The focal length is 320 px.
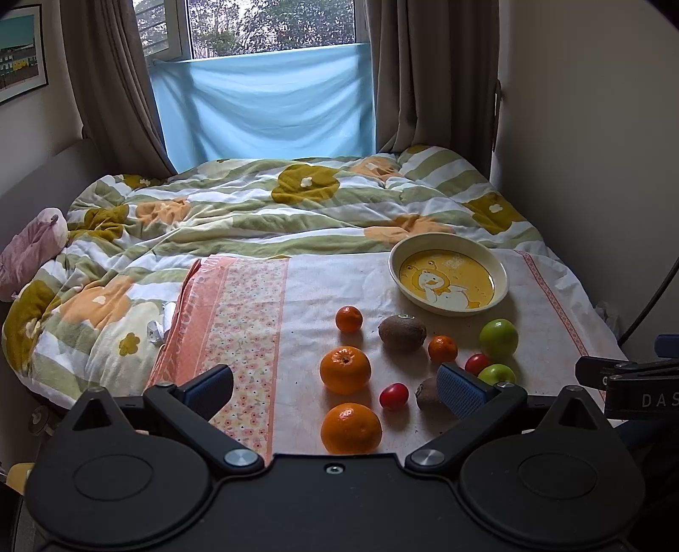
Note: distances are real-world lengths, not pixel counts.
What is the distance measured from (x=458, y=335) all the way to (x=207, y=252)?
31.44 inches

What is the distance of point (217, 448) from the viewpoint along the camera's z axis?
0.210ft

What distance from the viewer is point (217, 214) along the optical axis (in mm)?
1063

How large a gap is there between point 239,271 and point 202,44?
1.499 m

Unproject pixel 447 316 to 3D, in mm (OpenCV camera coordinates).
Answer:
(169, 33, 451)

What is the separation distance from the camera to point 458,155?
3.880 feet

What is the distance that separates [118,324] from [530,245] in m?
1.187

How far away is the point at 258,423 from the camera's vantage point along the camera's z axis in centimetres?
34.3

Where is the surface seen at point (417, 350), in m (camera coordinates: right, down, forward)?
(0.111, 0.074, 0.412)

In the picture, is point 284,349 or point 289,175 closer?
point 284,349

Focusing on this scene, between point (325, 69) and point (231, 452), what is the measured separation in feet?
5.638

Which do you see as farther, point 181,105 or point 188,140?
point 188,140

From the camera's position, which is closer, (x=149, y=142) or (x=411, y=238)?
(x=411, y=238)

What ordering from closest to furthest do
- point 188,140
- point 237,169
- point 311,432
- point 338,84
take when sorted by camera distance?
1. point 311,432
2. point 237,169
3. point 338,84
4. point 188,140

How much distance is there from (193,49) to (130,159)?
68.7 centimetres

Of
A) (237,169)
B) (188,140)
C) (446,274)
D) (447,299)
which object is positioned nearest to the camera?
(447,299)

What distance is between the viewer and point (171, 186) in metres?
1.299

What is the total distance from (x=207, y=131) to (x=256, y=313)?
147.4 centimetres

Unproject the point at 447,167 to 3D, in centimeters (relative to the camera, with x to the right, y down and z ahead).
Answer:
(46.4, -52.7, 117.8)

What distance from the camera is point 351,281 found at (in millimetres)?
519

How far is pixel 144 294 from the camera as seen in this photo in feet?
2.655

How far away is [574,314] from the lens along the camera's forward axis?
430 mm

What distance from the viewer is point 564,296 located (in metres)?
0.462
